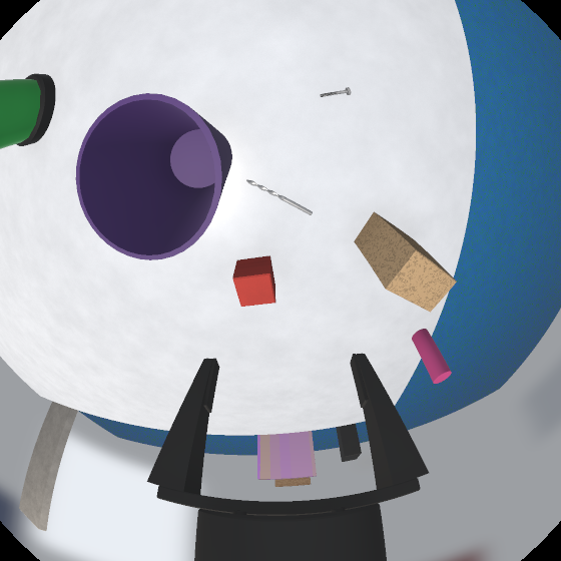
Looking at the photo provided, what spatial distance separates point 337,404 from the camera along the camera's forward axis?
45.0cm

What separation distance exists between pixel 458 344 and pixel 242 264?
7.542 ft

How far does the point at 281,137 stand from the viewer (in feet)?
0.552

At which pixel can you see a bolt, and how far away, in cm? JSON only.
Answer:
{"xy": [337, 92], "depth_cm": 14.0}

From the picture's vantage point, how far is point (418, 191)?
0.195 m

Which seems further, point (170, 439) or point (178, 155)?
point (178, 155)

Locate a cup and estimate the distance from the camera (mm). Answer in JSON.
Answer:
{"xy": [151, 175], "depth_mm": 147}

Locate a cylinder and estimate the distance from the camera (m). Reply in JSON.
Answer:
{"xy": [431, 356], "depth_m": 0.276}

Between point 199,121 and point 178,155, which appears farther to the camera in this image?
point 178,155

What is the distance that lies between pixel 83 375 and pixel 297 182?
64.7cm

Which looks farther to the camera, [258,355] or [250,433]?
[250,433]

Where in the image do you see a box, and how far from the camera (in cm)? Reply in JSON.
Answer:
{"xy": [403, 263], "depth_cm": 15.0}

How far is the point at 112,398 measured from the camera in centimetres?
46.0

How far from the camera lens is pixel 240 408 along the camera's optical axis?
0.443 m

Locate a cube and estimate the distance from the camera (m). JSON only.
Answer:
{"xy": [254, 281], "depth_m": 0.209}

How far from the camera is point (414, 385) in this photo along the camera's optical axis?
6.577 ft

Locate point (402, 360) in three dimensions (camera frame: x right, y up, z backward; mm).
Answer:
(224, -146, -365)

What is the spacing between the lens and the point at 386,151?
174mm

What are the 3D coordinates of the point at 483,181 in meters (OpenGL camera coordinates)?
(1.111, 0.540, -0.826)

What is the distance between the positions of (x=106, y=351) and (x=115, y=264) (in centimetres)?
22.0

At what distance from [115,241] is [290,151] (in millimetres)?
152

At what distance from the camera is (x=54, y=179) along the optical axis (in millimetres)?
157
